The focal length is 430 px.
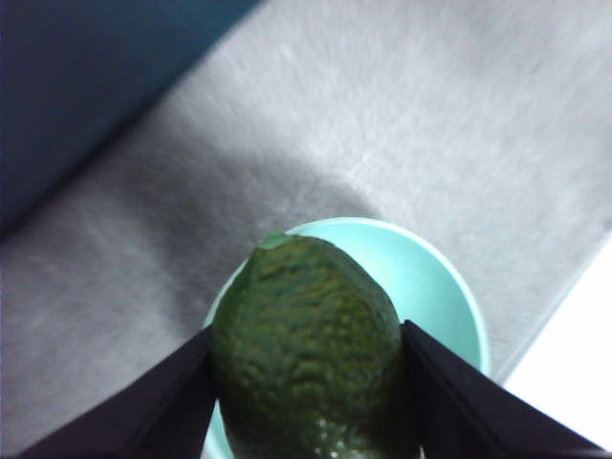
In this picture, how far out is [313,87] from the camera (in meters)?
0.24

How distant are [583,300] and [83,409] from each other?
0.930ft

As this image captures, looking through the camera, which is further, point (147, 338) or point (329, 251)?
point (147, 338)

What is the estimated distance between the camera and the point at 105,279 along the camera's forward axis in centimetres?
20.8

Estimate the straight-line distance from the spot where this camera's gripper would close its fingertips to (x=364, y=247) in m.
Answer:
0.09

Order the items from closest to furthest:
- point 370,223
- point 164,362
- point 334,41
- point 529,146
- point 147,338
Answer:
point 164,362, point 370,223, point 147,338, point 334,41, point 529,146

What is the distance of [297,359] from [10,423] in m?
0.18

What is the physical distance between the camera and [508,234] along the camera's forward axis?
257mm

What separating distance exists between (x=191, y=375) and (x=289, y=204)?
5.62 inches

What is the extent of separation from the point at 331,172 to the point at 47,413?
0.18 m

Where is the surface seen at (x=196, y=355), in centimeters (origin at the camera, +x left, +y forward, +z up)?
(2.7, 10.1, -2.9)

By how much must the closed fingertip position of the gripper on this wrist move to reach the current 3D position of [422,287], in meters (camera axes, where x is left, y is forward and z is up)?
(-0.050, 0.081, 0.003)

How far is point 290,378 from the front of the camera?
0.09 metres

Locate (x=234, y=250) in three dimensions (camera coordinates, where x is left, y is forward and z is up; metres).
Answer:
(0.040, 0.222, -0.010)

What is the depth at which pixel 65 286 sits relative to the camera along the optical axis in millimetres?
204

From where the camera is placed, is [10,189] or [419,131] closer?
[10,189]

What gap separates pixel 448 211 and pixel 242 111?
0.420 ft

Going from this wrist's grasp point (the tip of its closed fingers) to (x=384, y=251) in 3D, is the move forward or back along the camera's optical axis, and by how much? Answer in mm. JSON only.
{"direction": "forward", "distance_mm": 79}

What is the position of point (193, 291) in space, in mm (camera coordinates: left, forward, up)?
(59, 216, -30)

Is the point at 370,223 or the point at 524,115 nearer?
the point at 370,223

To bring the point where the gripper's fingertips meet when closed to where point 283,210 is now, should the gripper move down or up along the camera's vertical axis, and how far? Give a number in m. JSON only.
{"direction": "up", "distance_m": 0.040}

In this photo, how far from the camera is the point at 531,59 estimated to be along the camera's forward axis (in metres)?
0.27

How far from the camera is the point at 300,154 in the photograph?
0.23 meters

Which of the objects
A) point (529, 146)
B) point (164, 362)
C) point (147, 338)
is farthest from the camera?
point (529, 146)

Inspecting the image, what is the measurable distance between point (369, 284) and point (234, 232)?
4.86 inches

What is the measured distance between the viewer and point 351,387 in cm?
9.0

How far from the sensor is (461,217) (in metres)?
0.25
